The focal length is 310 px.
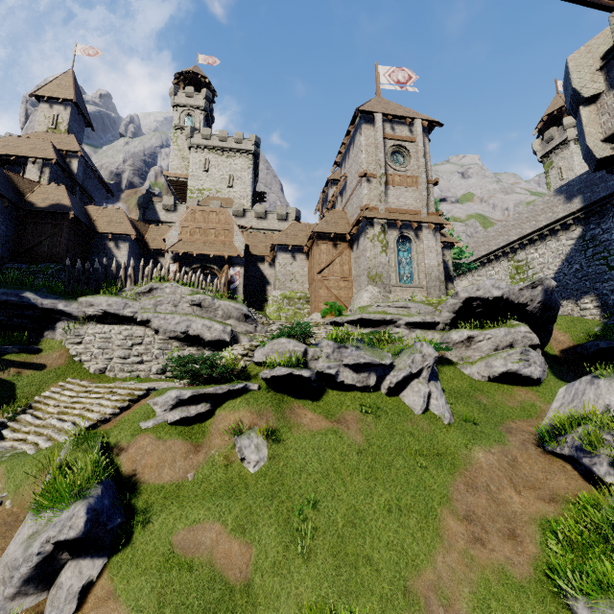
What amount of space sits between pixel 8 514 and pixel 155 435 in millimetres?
3446

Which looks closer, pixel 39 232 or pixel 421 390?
pixel 421 390

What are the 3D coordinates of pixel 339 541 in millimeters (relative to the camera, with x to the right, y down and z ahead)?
(787, 5742, 7516)

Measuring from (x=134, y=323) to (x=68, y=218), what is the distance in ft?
38.4

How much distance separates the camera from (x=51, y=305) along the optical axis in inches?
590

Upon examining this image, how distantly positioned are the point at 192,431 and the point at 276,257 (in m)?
19.3

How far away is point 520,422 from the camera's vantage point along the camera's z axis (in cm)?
1256

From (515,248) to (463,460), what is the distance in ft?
85.6

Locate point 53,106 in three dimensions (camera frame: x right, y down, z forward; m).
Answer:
(-26.60, -20.97, 32.19)

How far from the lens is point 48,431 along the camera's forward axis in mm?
10305

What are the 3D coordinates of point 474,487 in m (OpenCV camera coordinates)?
(4.97, 5.37, 9.12)

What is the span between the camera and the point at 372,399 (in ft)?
39.7

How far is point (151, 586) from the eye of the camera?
246 inches

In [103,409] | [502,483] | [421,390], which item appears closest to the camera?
[502,483]

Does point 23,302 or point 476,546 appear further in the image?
point 23,302

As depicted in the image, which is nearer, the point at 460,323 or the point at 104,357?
the point at 104,357

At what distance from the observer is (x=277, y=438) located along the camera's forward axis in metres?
9.67

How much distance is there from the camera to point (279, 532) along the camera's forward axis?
24.5ft

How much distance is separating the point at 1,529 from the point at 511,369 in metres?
18.8

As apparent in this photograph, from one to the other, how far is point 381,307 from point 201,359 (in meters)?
12.6

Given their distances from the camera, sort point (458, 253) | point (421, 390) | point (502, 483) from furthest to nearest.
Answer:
point (458, 253) → point (421, 390) → point (502, 483)

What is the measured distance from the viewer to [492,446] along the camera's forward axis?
1038 centimetres

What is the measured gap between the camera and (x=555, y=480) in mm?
9398
